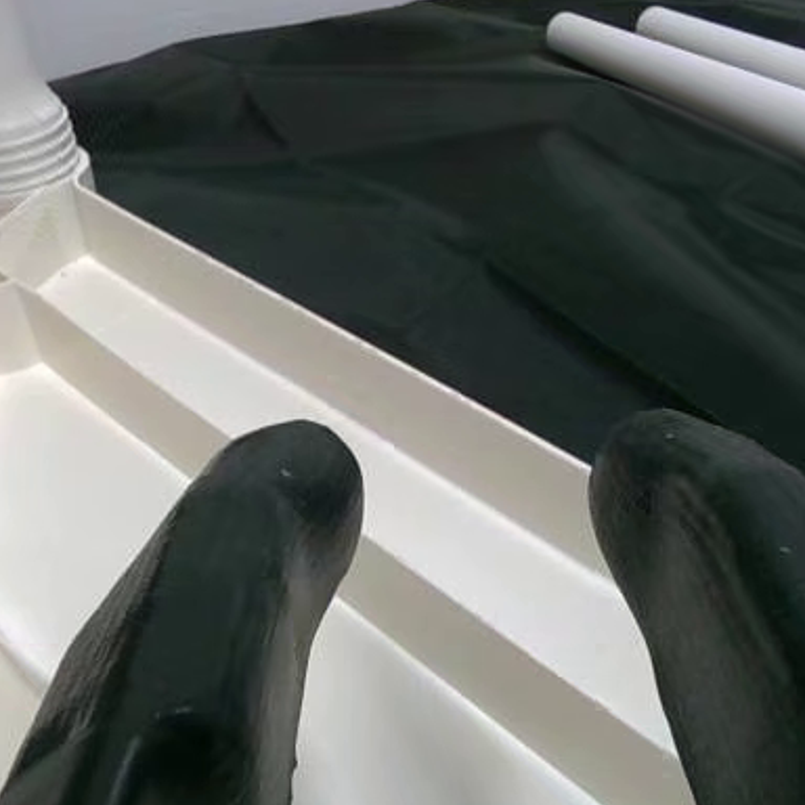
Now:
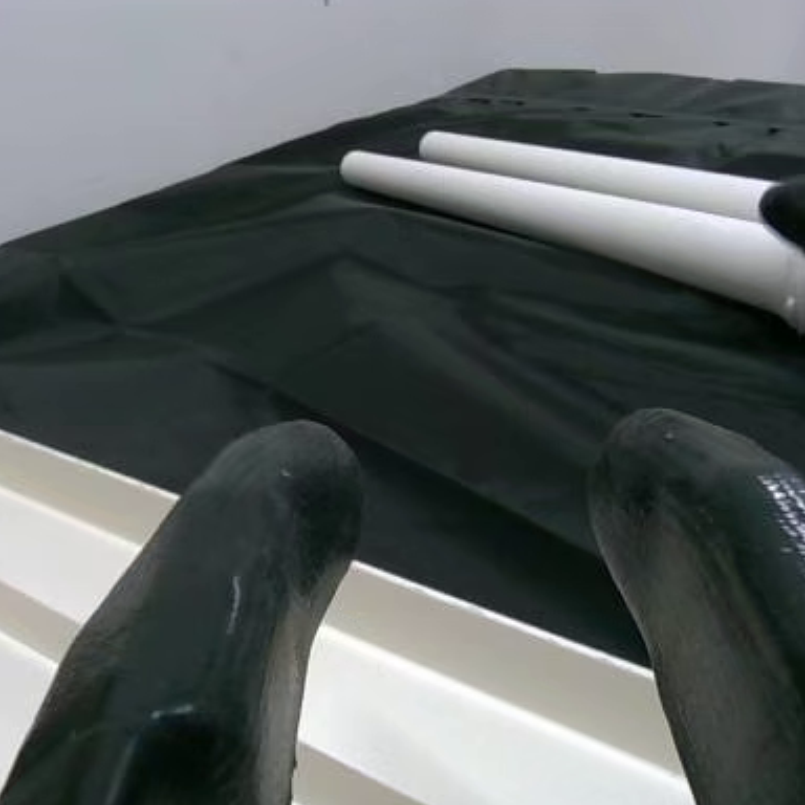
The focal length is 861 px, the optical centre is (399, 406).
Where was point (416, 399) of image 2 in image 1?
[640, 303]
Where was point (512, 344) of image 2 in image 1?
[747, 263]
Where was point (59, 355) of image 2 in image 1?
[235, 176]
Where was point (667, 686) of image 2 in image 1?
on the gripper
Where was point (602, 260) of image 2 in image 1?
out of view
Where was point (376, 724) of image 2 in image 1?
[623, 676]
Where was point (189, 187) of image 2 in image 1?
[380, 19]
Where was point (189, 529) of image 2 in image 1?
on the gripper
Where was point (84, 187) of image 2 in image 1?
out of view
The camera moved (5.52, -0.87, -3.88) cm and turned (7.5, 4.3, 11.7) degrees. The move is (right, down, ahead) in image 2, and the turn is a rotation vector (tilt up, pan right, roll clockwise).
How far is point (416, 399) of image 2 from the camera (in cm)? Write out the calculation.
In image 1: (640, 303)
Lens distortion: small
With the camera's turn undone = (640, 303) rotated by (-7.5, -4.3, -11.7) degrees = (556, 377)
Disparity in x = 556 - 416 = 140 px
Pixels from centre = 556 - 399 = 157 px
Depth = (focal length · move right - pixels from centre · move ahead) / disparity = (861 · 5.52 - 157 · (-3.88)) / 140 = (4752.72 - (-609.16)) / 140 = 5361.88 / 140 = 38.3 cm
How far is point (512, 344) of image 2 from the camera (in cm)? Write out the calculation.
In image 1: (747, 263)
Lens distortion: small
With the camera's turn undone = (747, 263) rotated by (-7.5, -4.3, -11.7) degrees = (646, 320)
Disparity in x = 646 - 512 = 134 px
Pixels from centre = 646 - 399 = 247 px
Depth = (focal length · move right - pixels from centre · move ahead) / disparity = (861 · 5.52 - 247 · (-3.88)) / 134 = (4752.72 - (-958.36)) / 134 = 5711.08 / 134 = 42.6 cm
